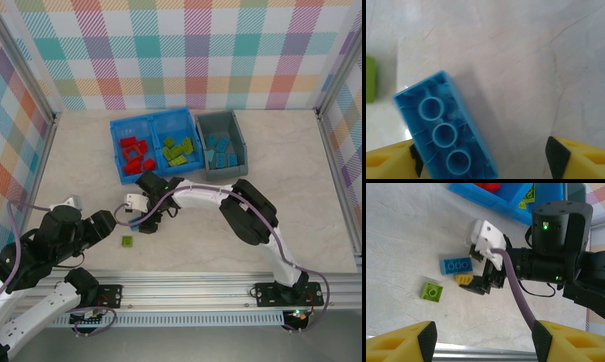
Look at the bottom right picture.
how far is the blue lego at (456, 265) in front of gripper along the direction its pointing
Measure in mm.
212
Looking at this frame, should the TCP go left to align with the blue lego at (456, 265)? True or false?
true
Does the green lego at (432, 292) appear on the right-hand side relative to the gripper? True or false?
false
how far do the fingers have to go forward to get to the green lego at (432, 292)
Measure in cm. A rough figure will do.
16
